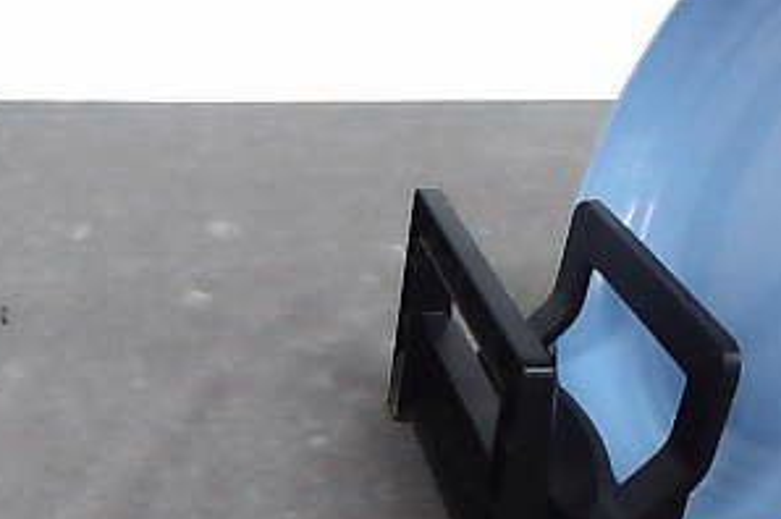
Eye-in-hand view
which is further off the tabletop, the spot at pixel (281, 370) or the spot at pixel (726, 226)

the spot at pixel (726, 226)

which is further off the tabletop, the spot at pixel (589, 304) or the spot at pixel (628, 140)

the spot at pixel (628, 140)

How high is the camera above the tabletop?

21.0 cm

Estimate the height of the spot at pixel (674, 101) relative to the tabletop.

9.8 cm

